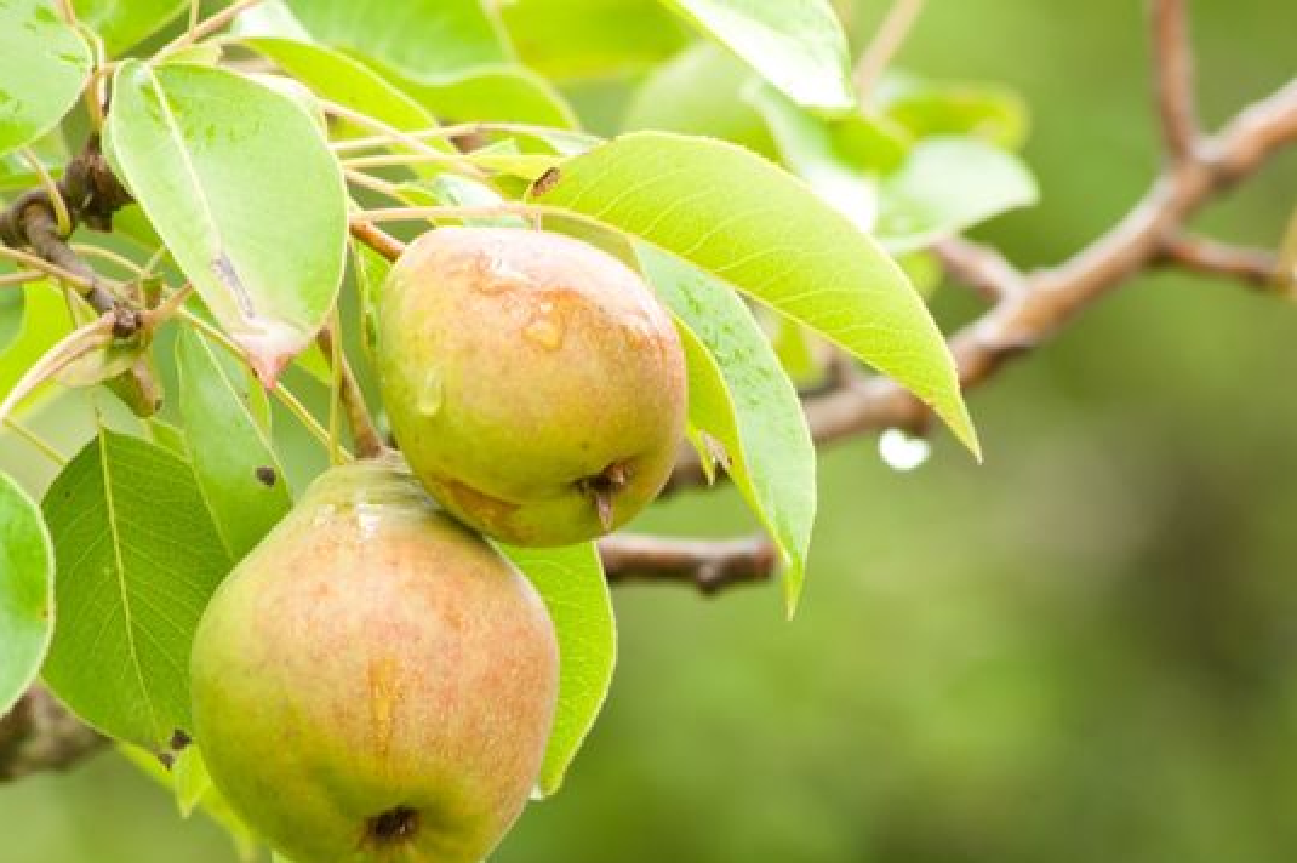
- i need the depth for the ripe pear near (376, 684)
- Its depth is about 23.4 in.
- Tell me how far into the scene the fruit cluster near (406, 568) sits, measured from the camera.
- It's 23.9 in away.
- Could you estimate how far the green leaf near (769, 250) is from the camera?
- Depth: 25.7 in.
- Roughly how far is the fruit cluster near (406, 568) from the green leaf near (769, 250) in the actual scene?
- Somewhere around 3.7 in.
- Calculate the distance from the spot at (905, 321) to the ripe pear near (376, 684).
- Best guess: 4.9 in.
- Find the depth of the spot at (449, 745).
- 23.6 in, roughly.
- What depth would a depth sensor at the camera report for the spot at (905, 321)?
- The camera is 25.8 in from the spot at (905, 321).
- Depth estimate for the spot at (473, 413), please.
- Looks like 23.7 in.
